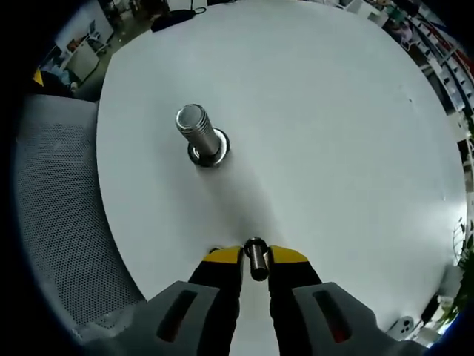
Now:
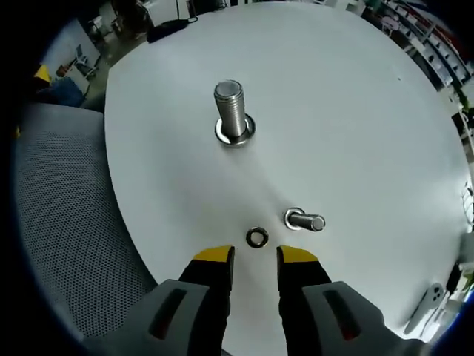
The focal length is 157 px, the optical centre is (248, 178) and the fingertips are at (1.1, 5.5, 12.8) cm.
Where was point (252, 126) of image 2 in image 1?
[227, 146]
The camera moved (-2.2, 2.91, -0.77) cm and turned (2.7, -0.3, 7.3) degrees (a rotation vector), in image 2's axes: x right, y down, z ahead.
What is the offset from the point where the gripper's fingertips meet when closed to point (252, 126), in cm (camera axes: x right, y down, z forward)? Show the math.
Same point in image 1: (227, 146)
Lens distortion: small
Without the rotation = (227, 146) rotated by (-2.7, 0.3, -7.3) degrees = (225, 156)
Shift in y = 156 - 126 = 30 px
Pixels from centre = 156 - 178 = -22 px
Depth = (focal length * move down - pixels from centre * move ahead) / shift = (157 * 2.91 - (-22) * (-0.77)) / 30 = (456.87 - 16.94) / 30 = 439.93 / 30 = 14.7 cm
Right of the camera ~ 0.4 cm
Down from the camera ~ -5.1 cm
Offset = (right, down, depth) - fingertips = (0.4, -5.1, 14.7) - (1.1, 5.5, 12.8) = (-0.7, -10.6, 1.9) cm
Between the fingers? no
